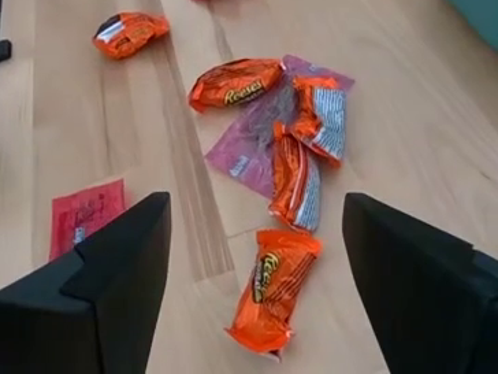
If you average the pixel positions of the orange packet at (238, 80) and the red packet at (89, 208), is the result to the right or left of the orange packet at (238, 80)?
left

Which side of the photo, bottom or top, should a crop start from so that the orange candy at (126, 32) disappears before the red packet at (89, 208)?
top

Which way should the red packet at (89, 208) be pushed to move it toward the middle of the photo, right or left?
right

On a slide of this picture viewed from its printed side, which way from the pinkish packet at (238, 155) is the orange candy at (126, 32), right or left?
left

